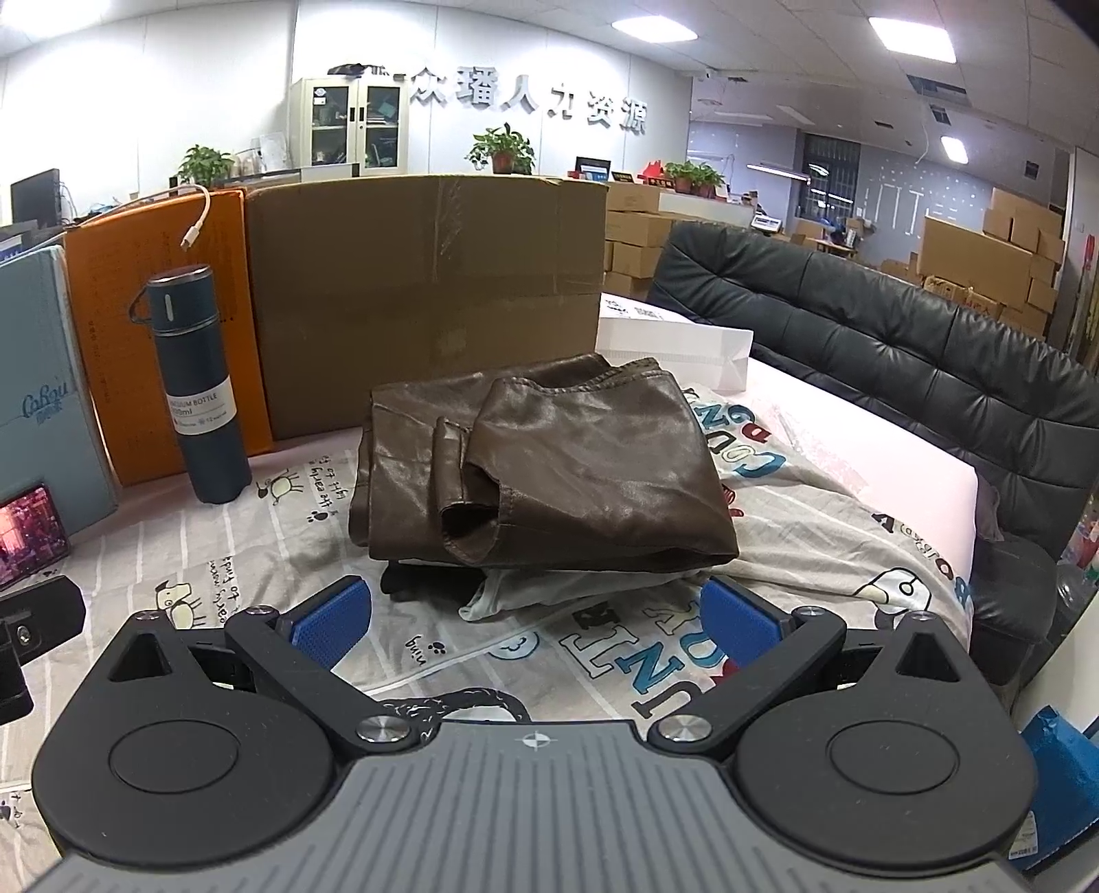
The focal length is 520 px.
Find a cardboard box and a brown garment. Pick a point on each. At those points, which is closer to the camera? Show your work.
Cardboard box: at (379, 280), depth ≈ 50.4 cm
Brown garment: at (578, 463), depth ≈ 33.7 cm
Depths: 33.7 < 50.4
Closer: brown garment
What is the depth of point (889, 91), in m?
3.053
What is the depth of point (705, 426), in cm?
53.2
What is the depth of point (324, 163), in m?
2.946
